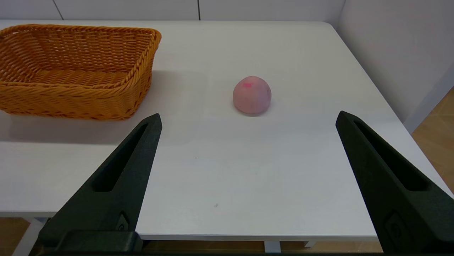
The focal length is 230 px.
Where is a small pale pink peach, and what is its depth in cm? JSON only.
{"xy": [252, 95], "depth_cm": 35.7}
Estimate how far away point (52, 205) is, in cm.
26.8
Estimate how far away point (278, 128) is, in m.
0.359
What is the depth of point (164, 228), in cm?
25.0
